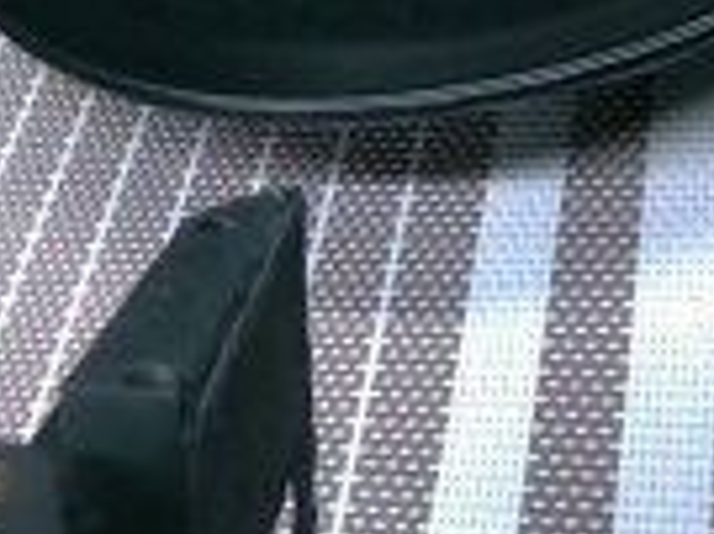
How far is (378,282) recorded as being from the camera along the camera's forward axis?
0.163 m

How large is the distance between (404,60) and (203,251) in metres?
0.070

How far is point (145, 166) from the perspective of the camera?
190 mm

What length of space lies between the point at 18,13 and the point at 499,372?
0.293 feet

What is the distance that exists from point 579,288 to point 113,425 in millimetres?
90

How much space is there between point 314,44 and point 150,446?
0.102 meters

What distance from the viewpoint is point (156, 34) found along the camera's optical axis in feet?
0.559

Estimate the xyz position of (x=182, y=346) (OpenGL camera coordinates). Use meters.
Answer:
(-0.011, -0.005, -0.077)

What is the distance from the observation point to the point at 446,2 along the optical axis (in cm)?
16.8

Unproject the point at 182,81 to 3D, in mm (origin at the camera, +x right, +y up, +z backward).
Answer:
(-23, 25, -156)

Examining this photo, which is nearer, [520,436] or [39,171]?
[520,436]

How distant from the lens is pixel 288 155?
0.180 m

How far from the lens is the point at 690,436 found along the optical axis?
0.443 ft

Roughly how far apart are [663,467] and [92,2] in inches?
4.29

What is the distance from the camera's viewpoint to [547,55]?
5.47 inches

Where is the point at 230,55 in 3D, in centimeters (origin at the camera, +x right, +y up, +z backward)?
(-1.7, 3.0, -16.3)

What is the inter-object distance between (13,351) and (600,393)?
90 millimetres

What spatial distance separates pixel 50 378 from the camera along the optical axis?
17.6cm

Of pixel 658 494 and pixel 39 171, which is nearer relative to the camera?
pixel 658 494

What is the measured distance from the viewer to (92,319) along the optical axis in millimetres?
178
